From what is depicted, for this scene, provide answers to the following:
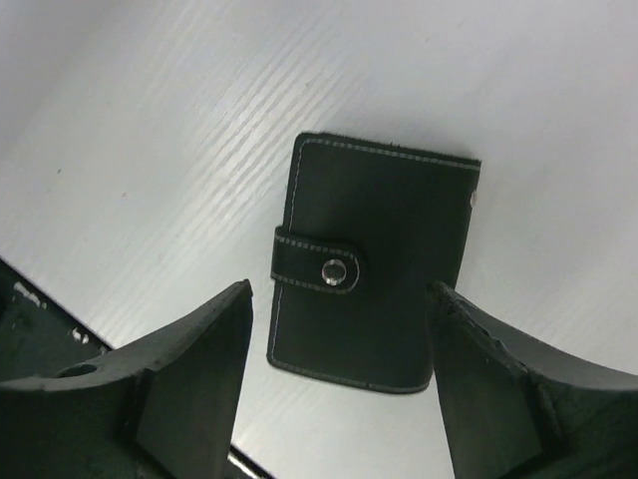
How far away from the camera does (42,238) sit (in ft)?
0.691

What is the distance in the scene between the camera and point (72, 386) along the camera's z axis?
2.32 inches

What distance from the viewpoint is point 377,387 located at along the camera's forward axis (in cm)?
18.7

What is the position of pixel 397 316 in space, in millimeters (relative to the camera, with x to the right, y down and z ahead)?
(33, 32, 179)

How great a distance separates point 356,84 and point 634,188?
12.8cm

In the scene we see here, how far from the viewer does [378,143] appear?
168 mm

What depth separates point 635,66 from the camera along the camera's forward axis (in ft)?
0.552

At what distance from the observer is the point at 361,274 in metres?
0.173

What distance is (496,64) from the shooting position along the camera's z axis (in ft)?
0.571

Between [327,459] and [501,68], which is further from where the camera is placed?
[327,459]

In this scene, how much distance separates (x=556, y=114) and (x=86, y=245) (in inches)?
8.65

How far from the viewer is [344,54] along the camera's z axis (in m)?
0.180

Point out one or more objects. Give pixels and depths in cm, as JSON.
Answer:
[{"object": "card holder", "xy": [371, 264], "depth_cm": 17.5}, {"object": "white worktop", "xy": [620, 121], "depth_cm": 17.3}]

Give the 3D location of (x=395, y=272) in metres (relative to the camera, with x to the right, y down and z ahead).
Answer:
(0.031, 0.014, 0.175)

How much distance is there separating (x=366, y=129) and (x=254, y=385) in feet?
0.440

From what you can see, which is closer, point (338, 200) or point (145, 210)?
point (338, 200)

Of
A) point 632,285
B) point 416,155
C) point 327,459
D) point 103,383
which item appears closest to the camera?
point 103,383

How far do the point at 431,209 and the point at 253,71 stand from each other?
0.095m
